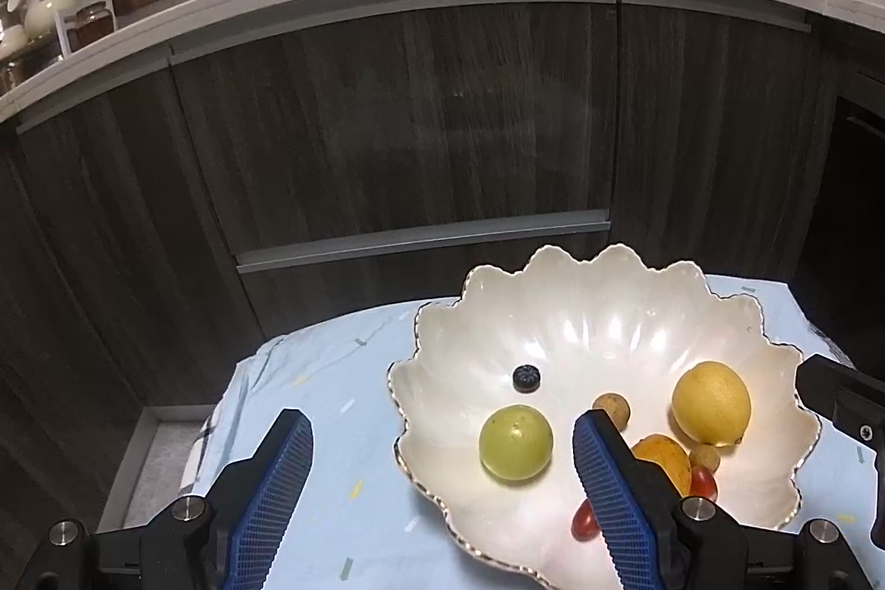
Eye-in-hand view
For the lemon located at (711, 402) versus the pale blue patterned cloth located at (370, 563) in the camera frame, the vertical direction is up.
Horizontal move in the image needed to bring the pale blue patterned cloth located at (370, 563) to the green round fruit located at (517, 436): right.
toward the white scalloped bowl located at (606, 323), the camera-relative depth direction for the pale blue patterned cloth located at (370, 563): farther
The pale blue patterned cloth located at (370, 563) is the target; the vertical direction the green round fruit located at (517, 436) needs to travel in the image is down.
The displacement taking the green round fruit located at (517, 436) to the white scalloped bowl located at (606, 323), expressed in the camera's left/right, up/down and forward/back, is 9.2 centimetres right, 6.2 centimetres up and 10.3 centimetres forward.
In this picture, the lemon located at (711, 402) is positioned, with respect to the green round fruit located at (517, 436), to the right.
